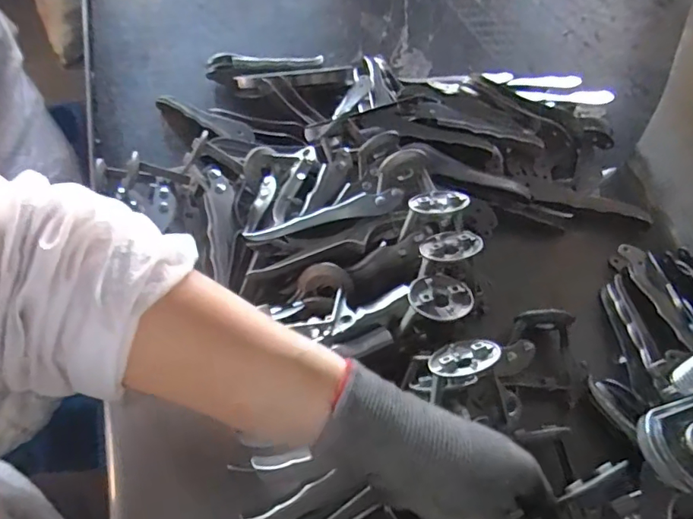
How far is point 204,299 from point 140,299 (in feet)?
0.10

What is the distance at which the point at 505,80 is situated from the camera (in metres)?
0.58

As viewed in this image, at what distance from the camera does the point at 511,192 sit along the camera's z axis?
47.9cm

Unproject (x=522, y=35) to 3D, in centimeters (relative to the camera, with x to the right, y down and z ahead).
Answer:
(22.8, -29.3, 67.1)

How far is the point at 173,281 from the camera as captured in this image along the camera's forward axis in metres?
0.24

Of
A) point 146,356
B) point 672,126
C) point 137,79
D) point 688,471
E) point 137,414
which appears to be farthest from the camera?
point 137,79

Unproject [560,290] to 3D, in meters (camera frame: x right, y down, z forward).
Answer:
(0.187, 0.027, 0.453)

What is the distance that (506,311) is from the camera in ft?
1.42

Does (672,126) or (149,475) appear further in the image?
(672,126)

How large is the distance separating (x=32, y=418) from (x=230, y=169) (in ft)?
2.64

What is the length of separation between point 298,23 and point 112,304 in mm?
569

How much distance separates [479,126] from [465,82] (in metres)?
0.07

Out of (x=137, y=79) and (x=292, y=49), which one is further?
(x=292, y=49)

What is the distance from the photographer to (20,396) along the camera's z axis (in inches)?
36.15

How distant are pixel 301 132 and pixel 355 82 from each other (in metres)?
0.12

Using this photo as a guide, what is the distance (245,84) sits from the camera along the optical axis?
1.860 ft

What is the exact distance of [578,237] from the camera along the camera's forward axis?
0.47 metres

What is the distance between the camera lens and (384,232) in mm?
397

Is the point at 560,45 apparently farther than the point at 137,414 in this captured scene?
Yes

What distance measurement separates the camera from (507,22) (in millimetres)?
682

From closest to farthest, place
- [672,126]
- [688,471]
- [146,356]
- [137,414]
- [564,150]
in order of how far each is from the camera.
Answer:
[688,471] → [146,356] → [137,414] → [672,126] → [564,150]

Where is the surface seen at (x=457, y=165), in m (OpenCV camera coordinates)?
(0.104, -0.089, 0.482)

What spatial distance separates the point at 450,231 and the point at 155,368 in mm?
238
